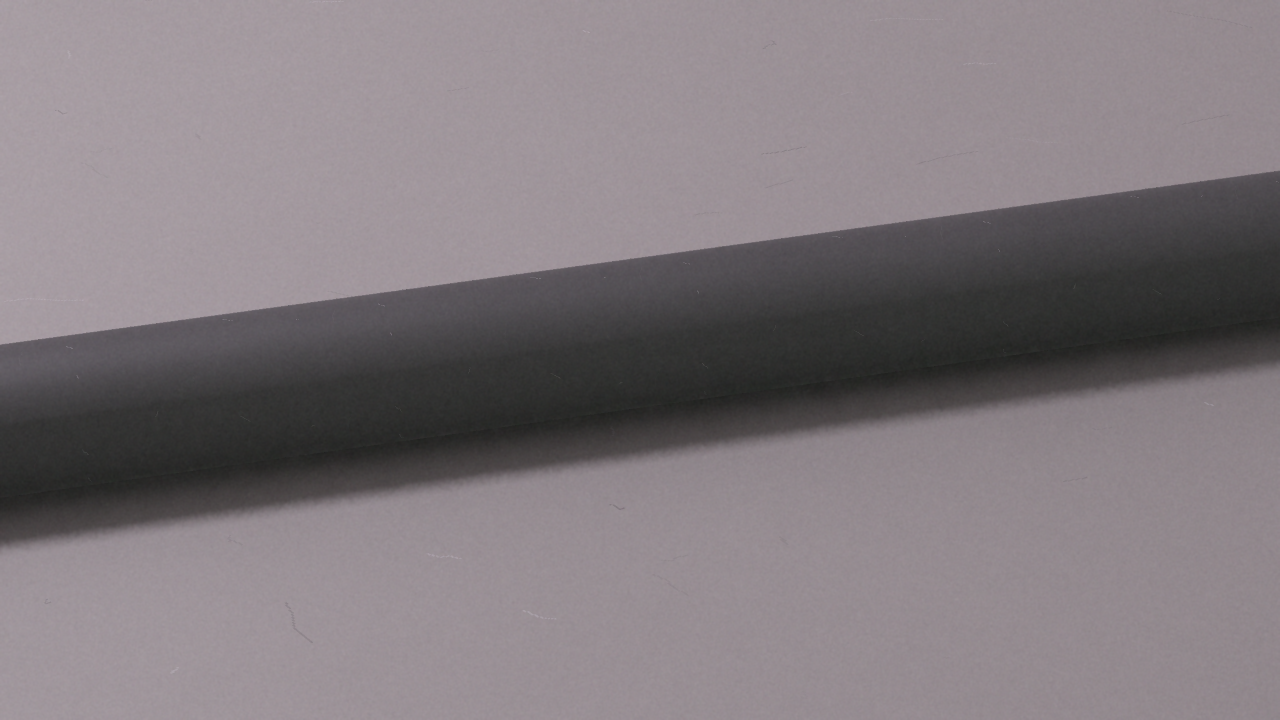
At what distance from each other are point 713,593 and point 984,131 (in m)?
0.169

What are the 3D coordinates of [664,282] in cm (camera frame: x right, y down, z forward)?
(0.4, -1.3, 88.6)

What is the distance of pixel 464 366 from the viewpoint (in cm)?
87.7

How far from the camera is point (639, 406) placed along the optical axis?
892mm

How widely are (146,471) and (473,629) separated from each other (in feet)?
0.228

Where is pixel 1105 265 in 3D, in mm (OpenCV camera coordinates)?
(77, -16, 896)

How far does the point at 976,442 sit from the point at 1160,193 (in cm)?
5.6

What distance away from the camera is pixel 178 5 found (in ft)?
3.441

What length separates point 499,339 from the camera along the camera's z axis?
34.59 inches

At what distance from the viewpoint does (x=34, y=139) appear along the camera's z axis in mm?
999

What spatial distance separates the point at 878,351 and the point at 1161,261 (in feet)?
0.163

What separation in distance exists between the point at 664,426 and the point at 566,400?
0.019m

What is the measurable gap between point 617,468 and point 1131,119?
15.5cm

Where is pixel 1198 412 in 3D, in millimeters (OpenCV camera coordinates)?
(92, 9, 891)

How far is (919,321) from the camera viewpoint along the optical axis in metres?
0.891

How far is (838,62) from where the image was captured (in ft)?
3.330

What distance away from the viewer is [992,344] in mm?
898

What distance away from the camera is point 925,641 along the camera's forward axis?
32.71 inches
